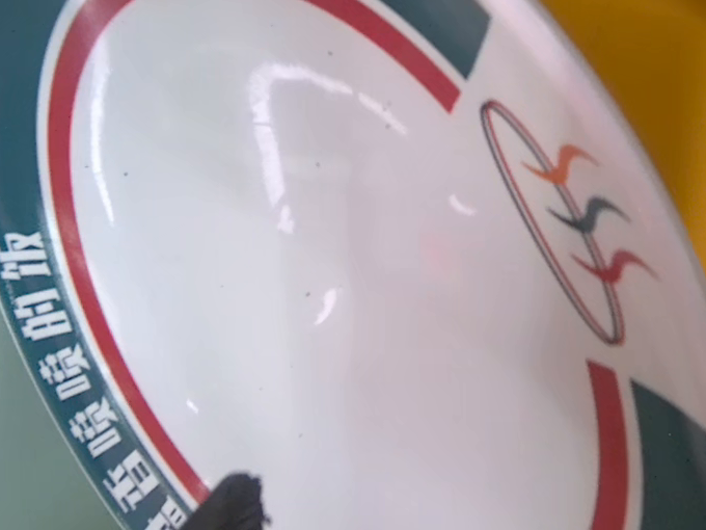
The distance from the camera to point (510, 8) comes out to 6.5 centimeters.
The distance between the lens and point (326, 349) is 12.8 centimeters.
Measured from the camera, point (411, 171) is 9.5 centimeters away.
Between point (369, 346) and point (602, 193), the greater distance from the camera belongs to point (369, 346).
Measured from the camera, point (677, 382) is 7.2 centimeters away.
